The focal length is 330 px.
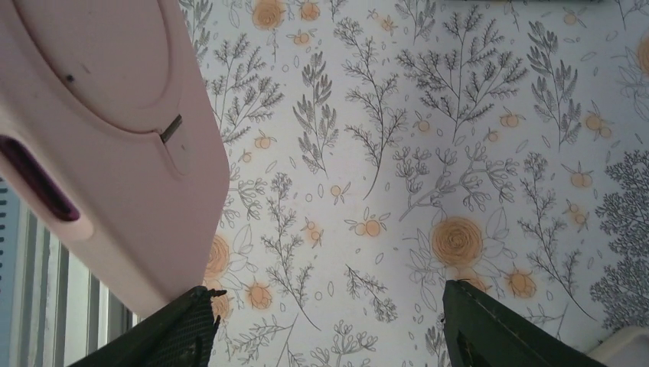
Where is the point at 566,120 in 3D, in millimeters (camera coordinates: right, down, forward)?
(190, -52, 257)

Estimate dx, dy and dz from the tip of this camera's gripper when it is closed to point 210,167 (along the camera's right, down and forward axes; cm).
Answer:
(-4.4, -4.1, 2.5)

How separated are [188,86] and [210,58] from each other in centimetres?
21.5

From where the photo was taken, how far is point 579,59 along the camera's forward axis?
262 mm

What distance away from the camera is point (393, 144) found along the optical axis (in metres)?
0.270

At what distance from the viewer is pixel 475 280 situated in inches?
9.82

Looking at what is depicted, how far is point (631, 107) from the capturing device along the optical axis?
253 mm

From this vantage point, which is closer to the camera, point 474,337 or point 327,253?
point 474,337

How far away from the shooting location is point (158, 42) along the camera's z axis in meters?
0.092

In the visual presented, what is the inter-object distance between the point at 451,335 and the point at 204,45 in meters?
0.306

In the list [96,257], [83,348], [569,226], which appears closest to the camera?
[96,257]

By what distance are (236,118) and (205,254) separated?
200 mm

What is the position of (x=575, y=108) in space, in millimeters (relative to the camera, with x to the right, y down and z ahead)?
(198, -61, 257)

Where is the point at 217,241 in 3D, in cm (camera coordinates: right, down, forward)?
(-9.1, 4.6, 27.5)

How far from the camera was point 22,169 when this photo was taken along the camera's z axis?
0.058 meters

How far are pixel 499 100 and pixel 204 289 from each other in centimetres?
26.6

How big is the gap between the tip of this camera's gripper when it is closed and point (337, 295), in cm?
17.2

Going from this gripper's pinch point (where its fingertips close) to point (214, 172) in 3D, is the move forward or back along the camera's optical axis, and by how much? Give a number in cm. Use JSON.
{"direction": "forward", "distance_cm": 2.9}

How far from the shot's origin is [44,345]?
10.90 inches

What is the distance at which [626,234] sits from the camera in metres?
0.242

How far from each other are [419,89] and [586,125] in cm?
13.2

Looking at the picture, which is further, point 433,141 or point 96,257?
point 433,141

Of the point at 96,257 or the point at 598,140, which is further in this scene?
the point at 598,140

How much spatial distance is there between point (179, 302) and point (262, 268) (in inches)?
7.66

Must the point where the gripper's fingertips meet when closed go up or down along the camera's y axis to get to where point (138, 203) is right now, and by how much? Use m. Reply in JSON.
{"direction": "up", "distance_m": 0.030}

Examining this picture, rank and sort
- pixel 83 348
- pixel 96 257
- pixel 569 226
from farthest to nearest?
pixel 83 348 > pixel 569 226 > pixel 96 257

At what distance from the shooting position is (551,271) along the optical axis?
0.244 m
